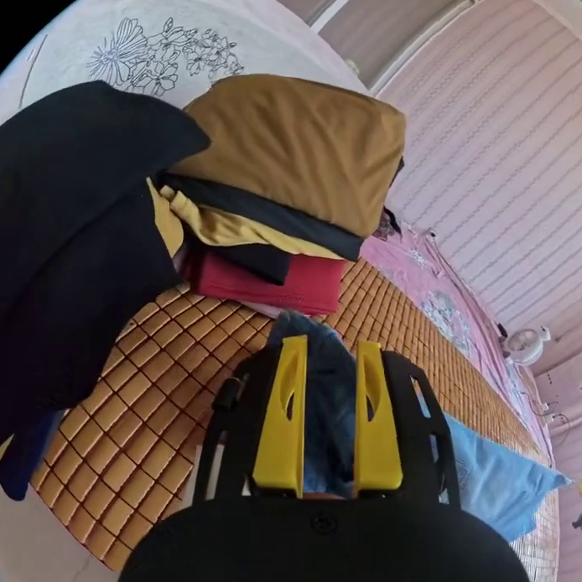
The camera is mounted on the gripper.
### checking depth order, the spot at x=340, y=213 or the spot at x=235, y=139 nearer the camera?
The spot at x=235, y=139

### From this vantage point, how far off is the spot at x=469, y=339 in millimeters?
907 millimeters

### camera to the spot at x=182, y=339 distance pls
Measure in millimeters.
332 millimeters

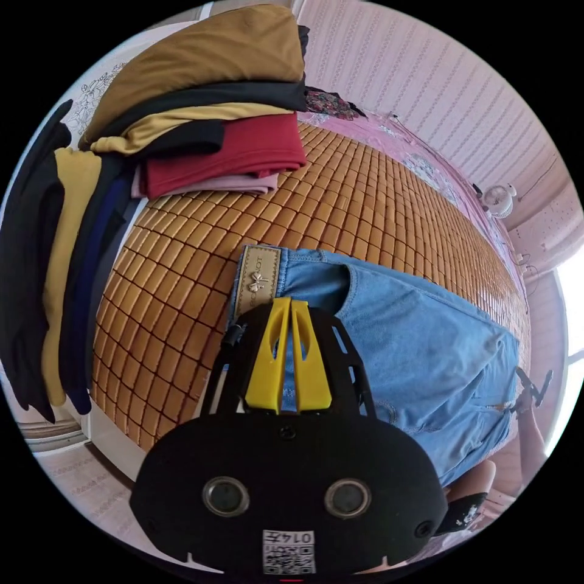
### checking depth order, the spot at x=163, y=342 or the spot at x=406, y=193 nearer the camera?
The spot at x=163, y=342

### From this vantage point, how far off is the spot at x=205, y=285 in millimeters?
212 millimeters

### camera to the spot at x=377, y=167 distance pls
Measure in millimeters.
393 millimeters

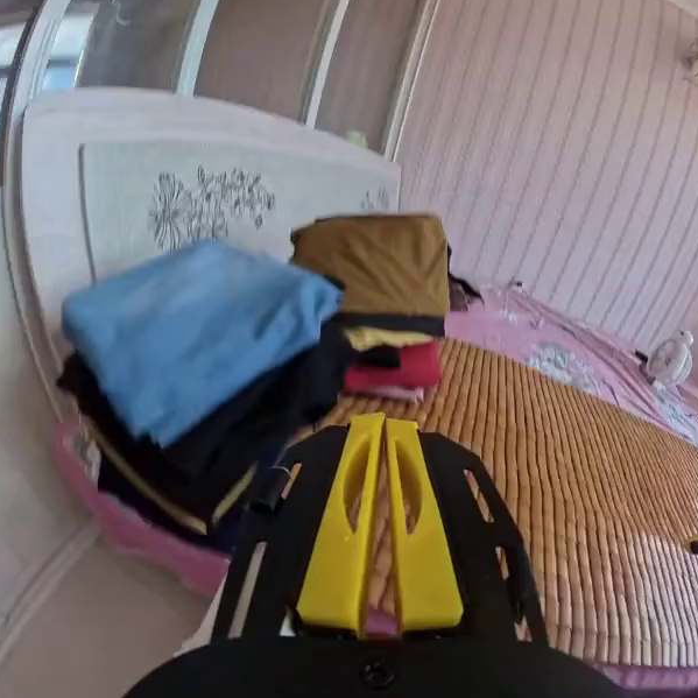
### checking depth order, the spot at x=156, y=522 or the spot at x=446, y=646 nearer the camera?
The spot at x=446, y=646

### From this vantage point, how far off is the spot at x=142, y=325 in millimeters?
330 millimeters

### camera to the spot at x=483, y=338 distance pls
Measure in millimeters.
1220 millimeters

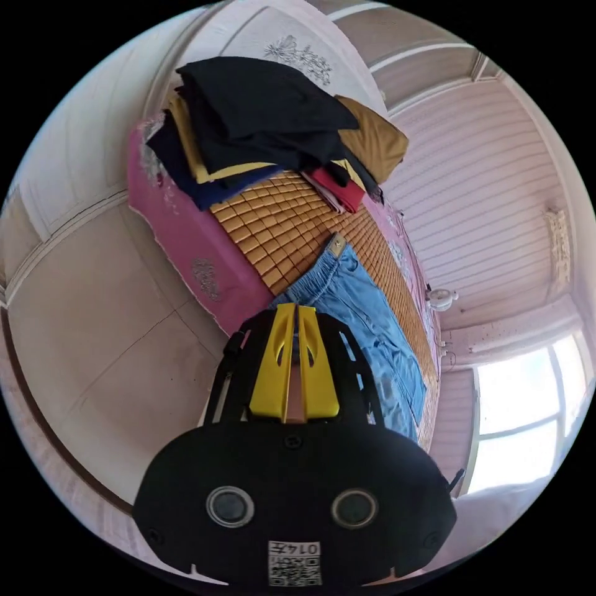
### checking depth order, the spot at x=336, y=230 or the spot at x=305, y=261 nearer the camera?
The spot at x=305, y=261

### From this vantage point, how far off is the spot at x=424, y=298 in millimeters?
1551 millimeters

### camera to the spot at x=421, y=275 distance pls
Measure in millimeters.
1778 millimeters

